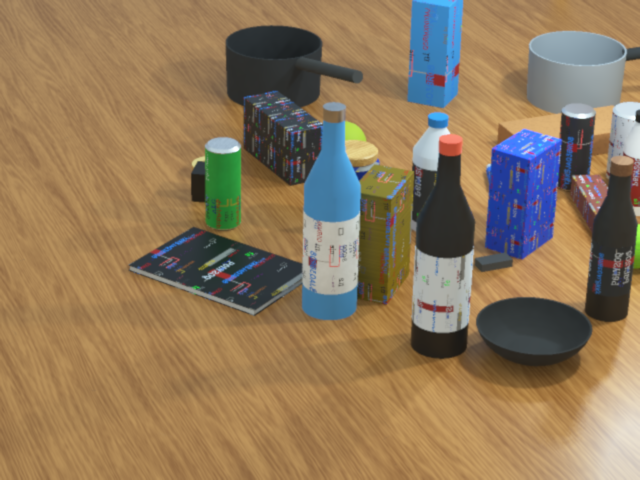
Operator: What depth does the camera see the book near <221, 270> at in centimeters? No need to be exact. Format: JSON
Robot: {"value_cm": 257}
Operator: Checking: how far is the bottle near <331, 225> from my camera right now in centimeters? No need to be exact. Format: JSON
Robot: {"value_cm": 240}
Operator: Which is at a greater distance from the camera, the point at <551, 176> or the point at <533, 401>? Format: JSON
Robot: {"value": "point at <551, 176>"}
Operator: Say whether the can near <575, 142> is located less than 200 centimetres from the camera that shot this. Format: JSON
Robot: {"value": false}
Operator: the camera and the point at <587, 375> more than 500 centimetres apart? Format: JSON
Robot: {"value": false}
